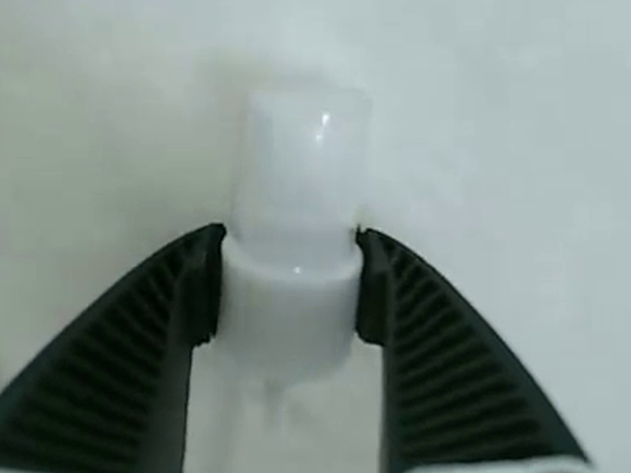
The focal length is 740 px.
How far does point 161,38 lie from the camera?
0.401 ft

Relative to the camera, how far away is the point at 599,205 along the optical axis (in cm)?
13.1

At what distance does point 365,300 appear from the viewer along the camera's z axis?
0.415ft

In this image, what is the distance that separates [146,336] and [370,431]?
0.058 metres

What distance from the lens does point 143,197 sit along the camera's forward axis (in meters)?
0.132

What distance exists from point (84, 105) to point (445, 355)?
74 millimetres

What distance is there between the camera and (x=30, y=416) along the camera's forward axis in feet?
0.299

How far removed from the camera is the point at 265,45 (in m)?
0.122

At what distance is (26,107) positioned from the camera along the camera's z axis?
0.127m

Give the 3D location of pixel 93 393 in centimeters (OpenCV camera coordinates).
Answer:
(-2.8, 2.0, 9.6)

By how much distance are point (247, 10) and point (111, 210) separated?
44 mm

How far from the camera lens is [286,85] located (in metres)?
0.124

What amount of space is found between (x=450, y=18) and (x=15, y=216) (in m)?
0.085

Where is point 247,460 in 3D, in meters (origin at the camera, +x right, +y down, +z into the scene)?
(-0.013, 0.044, 0.149)

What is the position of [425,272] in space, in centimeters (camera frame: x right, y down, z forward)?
(1.8, 0.6, 12.0)

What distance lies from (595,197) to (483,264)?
0.023 meters

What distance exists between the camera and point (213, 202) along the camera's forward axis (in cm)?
13.3

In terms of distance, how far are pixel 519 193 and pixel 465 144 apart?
0.52 inches
